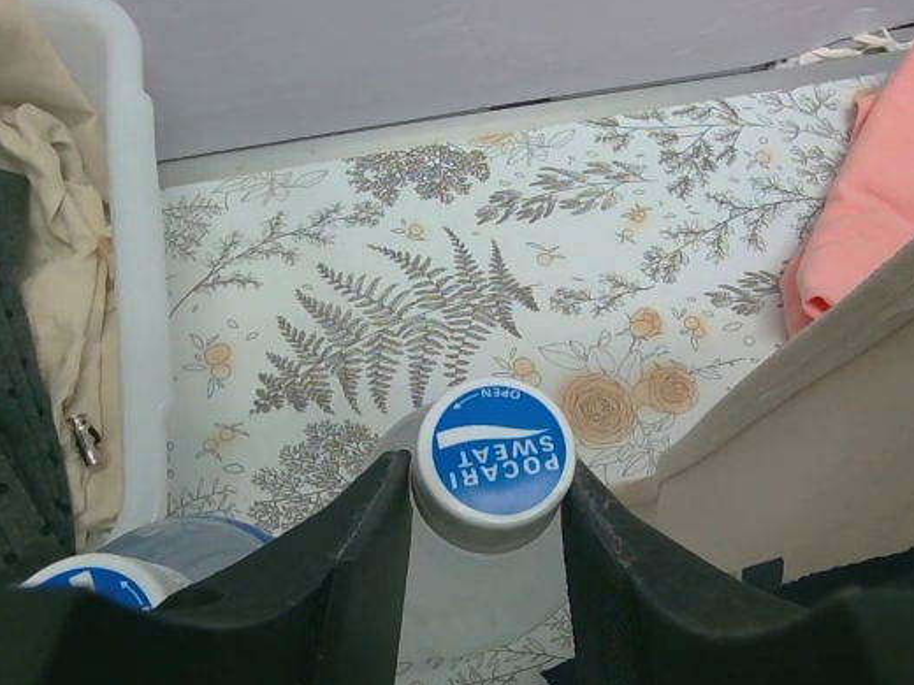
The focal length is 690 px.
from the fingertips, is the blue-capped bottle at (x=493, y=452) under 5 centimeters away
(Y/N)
Y
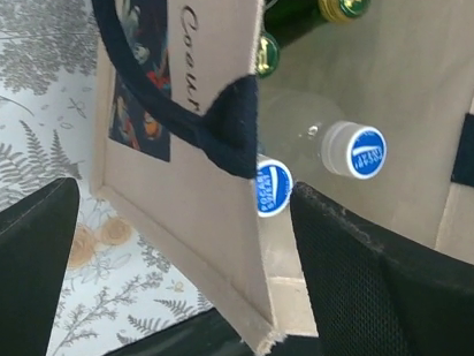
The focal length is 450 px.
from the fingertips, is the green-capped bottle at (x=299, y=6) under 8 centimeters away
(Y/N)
N
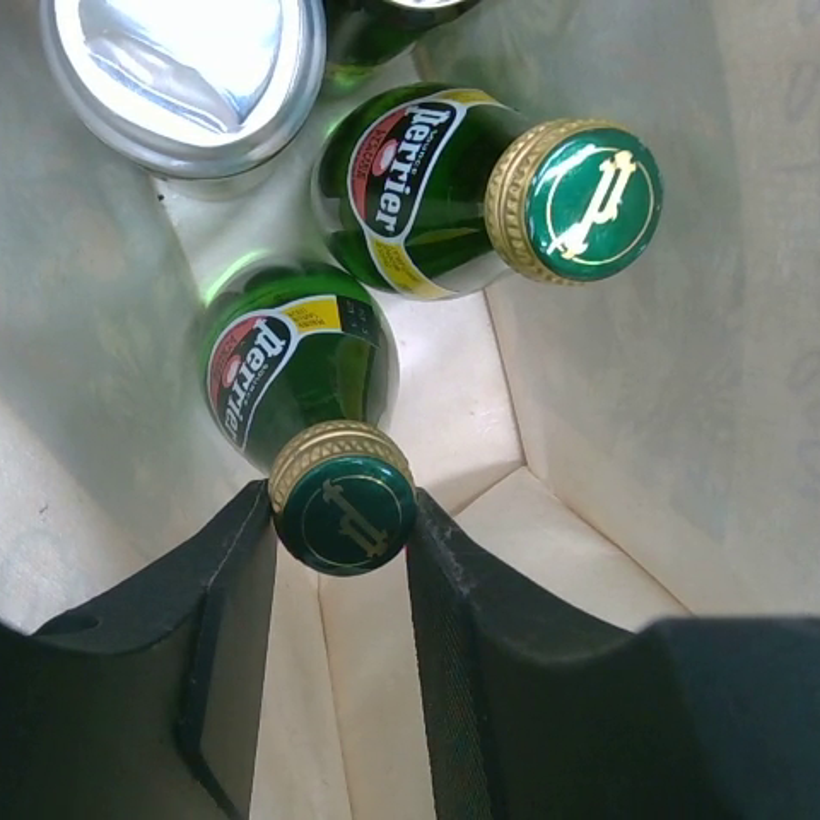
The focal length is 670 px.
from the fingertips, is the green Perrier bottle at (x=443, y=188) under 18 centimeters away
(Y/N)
Y
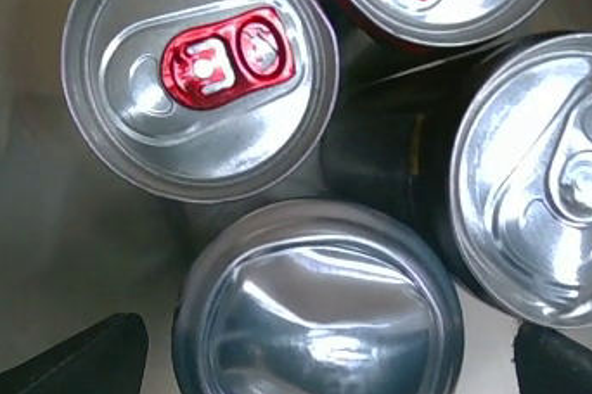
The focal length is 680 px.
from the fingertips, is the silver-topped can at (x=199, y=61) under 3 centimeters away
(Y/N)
N
